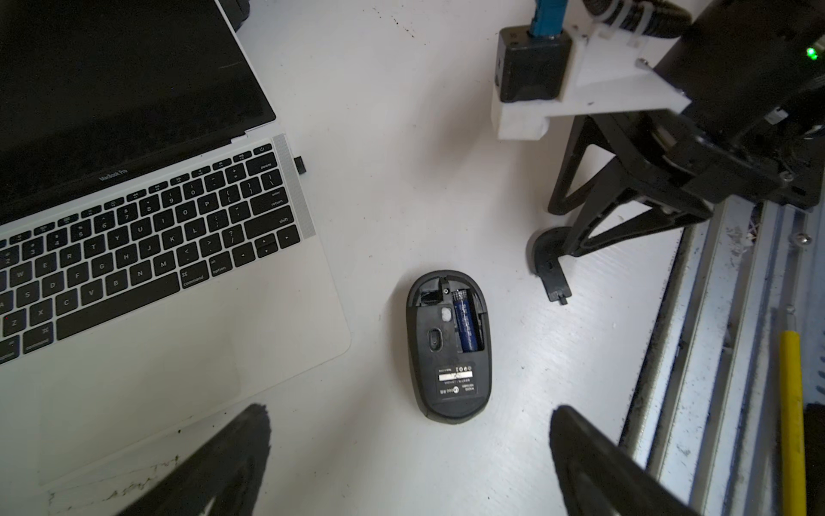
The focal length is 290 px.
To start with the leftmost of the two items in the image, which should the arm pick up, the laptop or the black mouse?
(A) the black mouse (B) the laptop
(B) the laptop
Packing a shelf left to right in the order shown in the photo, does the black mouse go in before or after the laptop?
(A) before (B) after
(B) after
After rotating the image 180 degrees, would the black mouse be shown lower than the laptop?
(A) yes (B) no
(B) no
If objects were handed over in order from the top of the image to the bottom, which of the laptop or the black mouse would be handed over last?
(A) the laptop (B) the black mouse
(B) the black mouse
